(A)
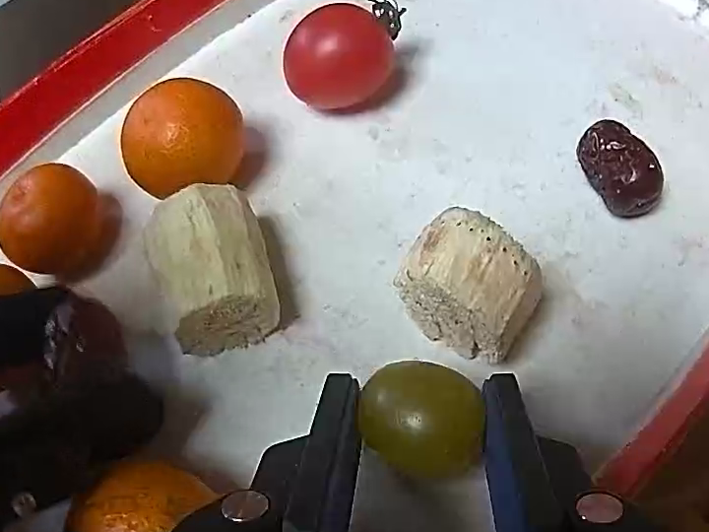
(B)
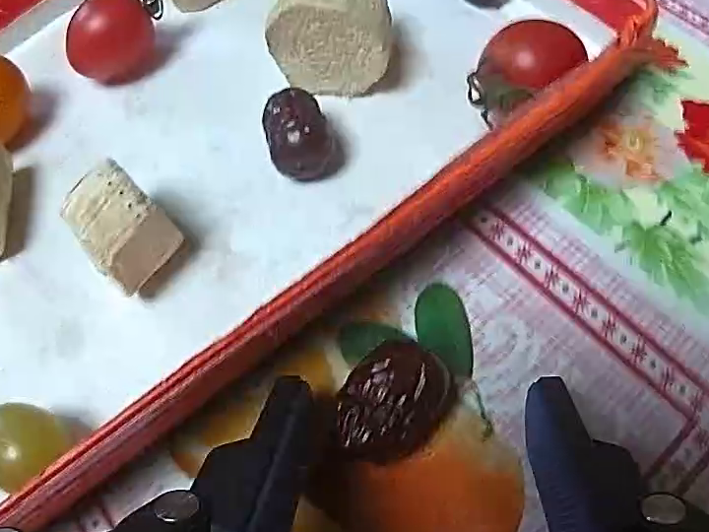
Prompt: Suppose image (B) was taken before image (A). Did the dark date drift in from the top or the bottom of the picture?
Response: The bottom.

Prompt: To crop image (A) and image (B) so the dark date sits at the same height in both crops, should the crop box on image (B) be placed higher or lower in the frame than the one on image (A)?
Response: Lower.

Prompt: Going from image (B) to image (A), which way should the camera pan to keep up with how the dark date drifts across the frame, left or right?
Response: Right.

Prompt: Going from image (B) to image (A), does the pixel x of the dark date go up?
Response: Yes.

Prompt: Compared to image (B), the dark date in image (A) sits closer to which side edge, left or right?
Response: Right.

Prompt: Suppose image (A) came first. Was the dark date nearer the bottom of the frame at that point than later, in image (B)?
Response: No.

